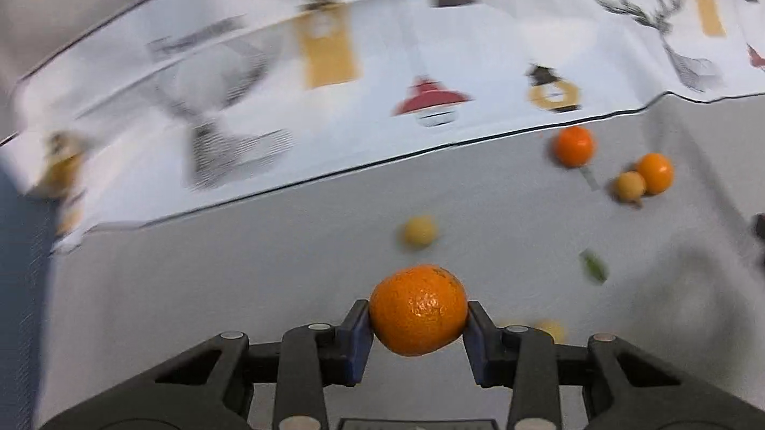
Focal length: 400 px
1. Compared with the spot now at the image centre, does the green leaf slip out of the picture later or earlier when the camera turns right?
Later.
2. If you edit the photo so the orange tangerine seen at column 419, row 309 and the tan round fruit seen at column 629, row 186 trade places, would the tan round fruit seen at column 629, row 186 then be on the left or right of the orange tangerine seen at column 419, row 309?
Left.
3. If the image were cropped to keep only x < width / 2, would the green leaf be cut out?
Yes.
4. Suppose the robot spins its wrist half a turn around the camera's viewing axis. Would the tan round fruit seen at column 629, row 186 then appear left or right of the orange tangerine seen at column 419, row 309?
Left.
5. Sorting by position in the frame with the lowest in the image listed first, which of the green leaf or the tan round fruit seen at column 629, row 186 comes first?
The green leaf.
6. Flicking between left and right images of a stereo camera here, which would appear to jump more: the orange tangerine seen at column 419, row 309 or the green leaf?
The orange tangerine.
